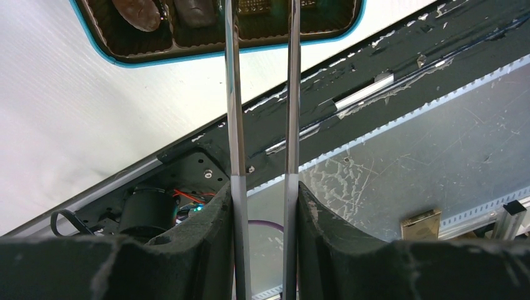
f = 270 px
(1) Does the chocolate at (139,12) appear on the left or right relative to the tool tip? Tell me briefly.
Solution: Left, as far as I can tell.
(2) What is the forward (approach-axis) distance from the jaw tips to the chocolate at (139,12), in centimeters? Tell me briefly.
Solution: Something like 11.2 cm.
